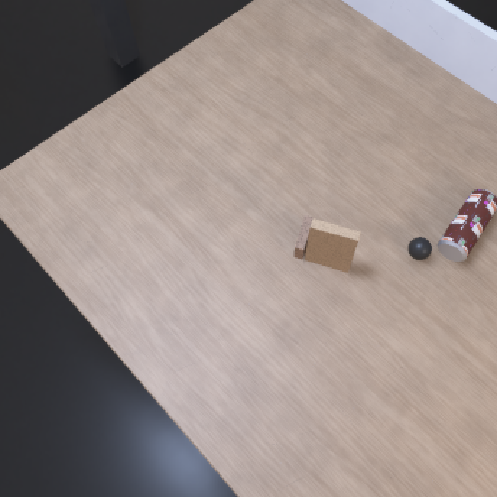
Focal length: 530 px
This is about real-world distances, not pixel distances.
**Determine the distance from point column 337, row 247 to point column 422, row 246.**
15.8 cm

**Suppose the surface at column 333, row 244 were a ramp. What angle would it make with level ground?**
90°

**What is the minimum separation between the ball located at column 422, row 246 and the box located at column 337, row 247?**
10.1 cm

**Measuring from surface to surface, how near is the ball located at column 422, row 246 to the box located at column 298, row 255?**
17.0 cm

